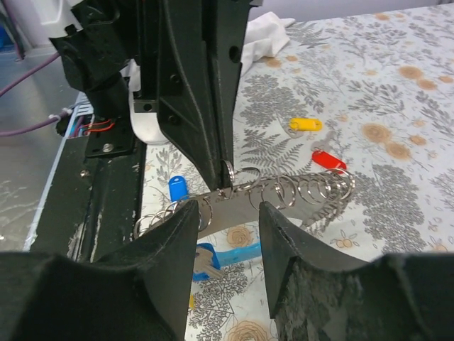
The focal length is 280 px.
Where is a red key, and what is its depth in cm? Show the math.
Pixel: (320, 156)
Opposite edges: (312, 153), (344, 169)
Size in the image = sqrt((344 - 312)^2 + (169 - 153)^2) = 36 px
True size: about 4.5 cm
Distance = focal length * true size / size in the image = 280 * 4.5 / 36 = 35.0 cm
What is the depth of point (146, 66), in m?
0.192
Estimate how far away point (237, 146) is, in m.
0.397
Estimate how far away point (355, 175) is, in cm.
35.2
